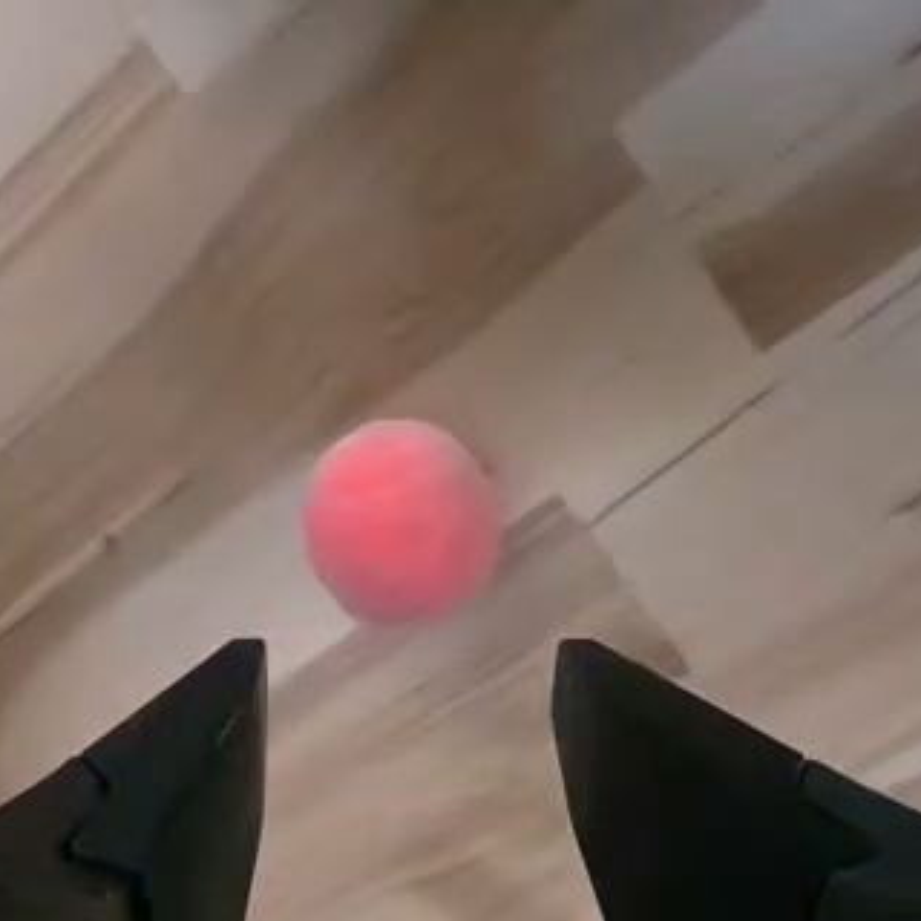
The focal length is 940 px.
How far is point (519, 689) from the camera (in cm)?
18.1
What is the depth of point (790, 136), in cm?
13.9
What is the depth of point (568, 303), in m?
0.152
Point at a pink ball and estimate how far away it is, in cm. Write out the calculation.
Position in the image: (398, 519)
Edge pixels: (402, 418), (402, 623)
Size in the image = 623 − 418 = 205 px
Physical size ≈ 3.8 cm
Depth = focal length × physical size / size in the image = 940 × 3.8 / 205 = 17.4 cm
